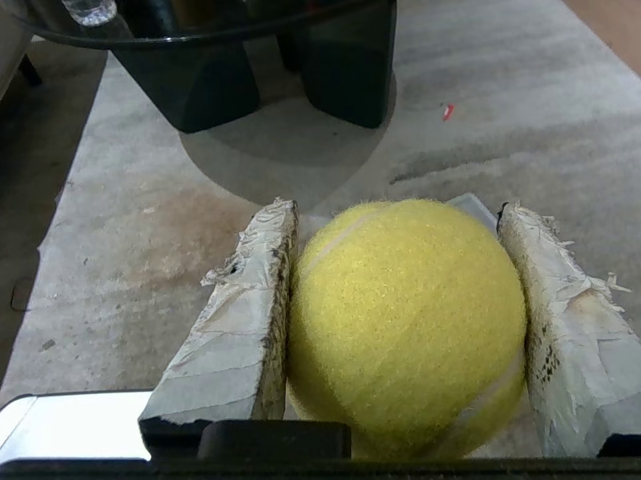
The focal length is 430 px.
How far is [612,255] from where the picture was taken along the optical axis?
29.75 inches

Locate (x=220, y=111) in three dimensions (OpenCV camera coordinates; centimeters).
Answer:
(-26.4, -34.2, 116.6)

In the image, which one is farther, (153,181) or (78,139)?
(78,139)

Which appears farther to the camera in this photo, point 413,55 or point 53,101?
point 53,101

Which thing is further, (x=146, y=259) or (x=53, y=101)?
(x=53, y=101)

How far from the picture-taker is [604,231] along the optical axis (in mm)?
789

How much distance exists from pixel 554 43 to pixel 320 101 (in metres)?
0.722

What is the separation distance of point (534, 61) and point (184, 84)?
3.101 ft

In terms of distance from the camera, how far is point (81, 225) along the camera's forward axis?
1058 mm

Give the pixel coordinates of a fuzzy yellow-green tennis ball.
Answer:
(405, 320)

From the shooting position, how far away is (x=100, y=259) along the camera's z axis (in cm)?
98.4

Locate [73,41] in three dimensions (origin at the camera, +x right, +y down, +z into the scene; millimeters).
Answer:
(-359, -291, 658)

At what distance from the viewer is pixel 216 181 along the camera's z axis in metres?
1.067

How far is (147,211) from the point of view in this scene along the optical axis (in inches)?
41.14

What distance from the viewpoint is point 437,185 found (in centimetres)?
93.3

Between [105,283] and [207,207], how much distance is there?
10.41 inches

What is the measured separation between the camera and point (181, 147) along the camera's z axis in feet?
3.831

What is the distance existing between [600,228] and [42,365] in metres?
1.110
